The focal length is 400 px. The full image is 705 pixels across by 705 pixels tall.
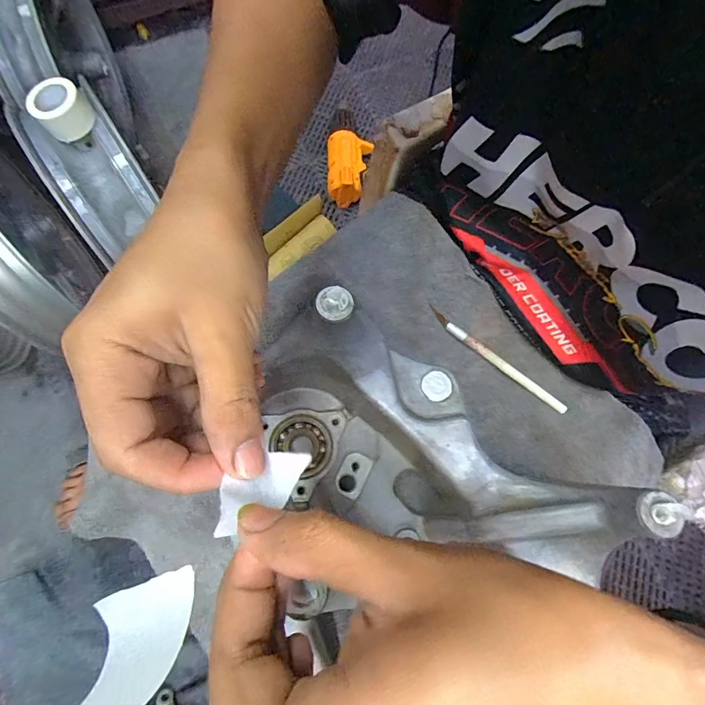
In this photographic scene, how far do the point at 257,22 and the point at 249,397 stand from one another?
19.9cm

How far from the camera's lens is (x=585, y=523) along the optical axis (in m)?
0.221

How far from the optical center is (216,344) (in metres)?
0.152

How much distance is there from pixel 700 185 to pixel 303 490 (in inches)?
11.76

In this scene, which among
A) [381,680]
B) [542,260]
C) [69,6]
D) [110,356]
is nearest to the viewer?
[381,680]

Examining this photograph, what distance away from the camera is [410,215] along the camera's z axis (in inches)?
14.22

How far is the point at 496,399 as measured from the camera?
0.341 m

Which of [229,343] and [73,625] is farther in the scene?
[73,625]

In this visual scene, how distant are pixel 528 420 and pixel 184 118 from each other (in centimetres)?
107.5

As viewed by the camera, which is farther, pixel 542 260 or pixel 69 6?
pixel 69 6

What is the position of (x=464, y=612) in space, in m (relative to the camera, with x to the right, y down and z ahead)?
(0.029, 0.067, 0.105)

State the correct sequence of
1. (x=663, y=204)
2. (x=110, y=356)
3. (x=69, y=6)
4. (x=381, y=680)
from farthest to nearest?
(x=69, y=6), (x=663, y=204), (x=110, y=356), (x=381, y=680)

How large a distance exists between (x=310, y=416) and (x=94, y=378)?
190mm

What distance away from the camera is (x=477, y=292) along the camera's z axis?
34.6 centimetres

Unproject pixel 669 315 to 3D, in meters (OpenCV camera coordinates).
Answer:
(0.196, -0.023, 0.249)

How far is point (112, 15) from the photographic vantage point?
0.917 meters

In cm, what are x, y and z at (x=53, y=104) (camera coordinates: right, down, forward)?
(-36.5, -30.2, 49.3)

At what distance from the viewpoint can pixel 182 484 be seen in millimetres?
150

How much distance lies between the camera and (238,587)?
139 mm

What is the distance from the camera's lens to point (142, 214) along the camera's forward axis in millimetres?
556

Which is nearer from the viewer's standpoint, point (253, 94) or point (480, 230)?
point (253, 94)

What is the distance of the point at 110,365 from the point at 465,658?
13.7 centimetres

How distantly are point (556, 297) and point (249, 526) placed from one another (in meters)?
0.289
